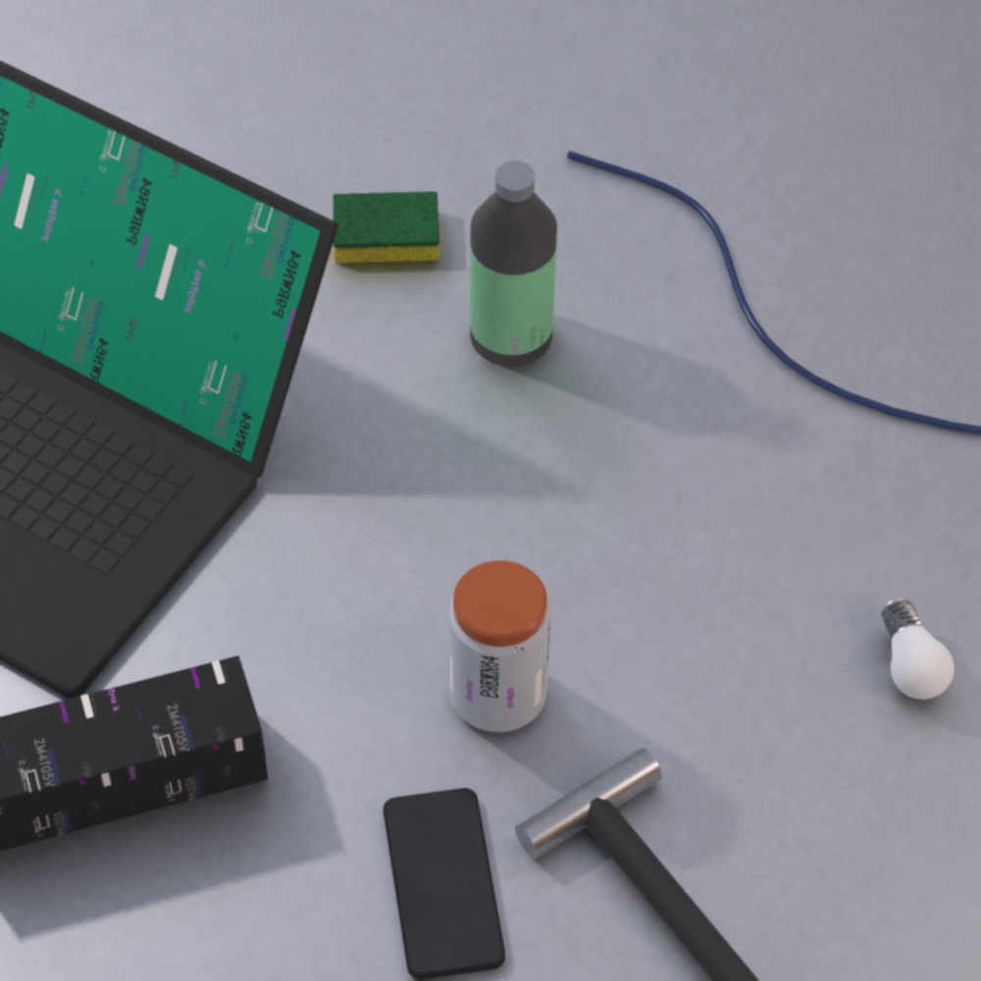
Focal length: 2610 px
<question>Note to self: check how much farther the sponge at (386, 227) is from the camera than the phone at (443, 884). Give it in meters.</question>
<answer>about 0.34 meters</answer>
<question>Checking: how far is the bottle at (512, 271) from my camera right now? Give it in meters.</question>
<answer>about 2.01 meters</answer>
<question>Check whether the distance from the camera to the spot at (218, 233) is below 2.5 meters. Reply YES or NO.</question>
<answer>YES</answer>
